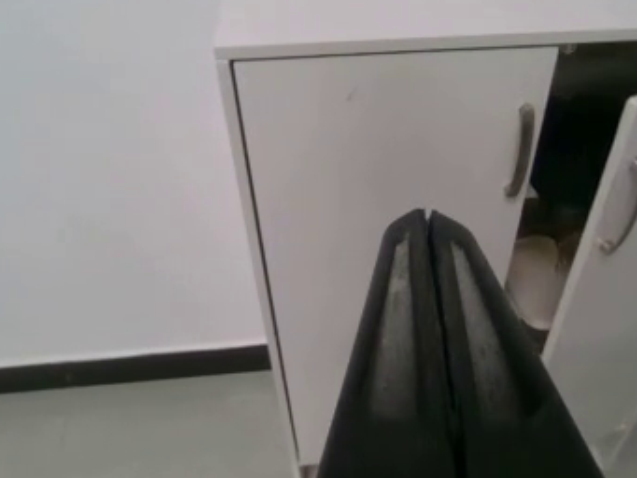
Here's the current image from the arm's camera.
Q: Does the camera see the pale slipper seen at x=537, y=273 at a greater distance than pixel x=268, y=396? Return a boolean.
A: false
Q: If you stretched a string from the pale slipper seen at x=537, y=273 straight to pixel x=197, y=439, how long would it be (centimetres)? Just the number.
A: 74
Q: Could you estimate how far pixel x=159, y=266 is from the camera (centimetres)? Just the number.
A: 110
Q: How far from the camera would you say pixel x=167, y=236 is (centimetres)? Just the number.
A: 105
